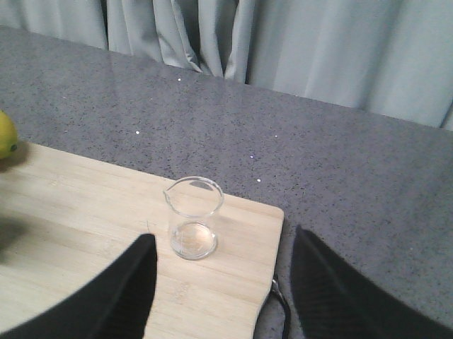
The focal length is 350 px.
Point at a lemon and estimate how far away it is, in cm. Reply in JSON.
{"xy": [8, 133], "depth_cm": 36.4}
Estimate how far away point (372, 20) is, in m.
0.533
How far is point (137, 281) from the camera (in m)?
0.087
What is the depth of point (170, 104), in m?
0.557
